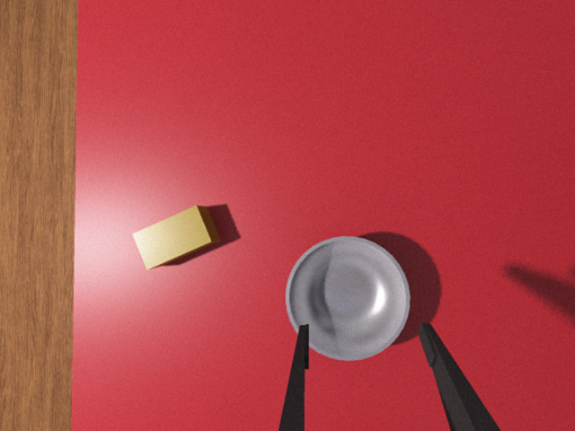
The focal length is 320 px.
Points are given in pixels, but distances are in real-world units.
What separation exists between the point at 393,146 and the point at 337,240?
3.93 inches

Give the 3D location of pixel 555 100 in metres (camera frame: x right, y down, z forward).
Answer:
(0.231, -0.099, 0.249)

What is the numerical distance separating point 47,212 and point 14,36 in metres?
0.73

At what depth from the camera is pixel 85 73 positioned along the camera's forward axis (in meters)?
0.33

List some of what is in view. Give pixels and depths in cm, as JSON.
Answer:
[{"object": "block", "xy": [176, 236], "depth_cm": 28.5}, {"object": "bowl", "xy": [348, 297], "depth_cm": 27.4}]

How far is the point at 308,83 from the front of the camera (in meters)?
0.29

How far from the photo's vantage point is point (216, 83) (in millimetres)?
303

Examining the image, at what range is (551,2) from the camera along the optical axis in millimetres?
250

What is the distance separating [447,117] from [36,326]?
165.4cm

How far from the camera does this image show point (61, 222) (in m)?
1.35

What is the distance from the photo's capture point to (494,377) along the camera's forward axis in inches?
10.02

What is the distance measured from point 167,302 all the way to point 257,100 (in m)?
0.21

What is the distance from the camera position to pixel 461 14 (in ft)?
0.87

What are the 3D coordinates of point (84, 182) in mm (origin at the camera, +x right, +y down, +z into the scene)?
(-192, -32, 325)

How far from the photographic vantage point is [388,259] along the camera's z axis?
0.25 metres
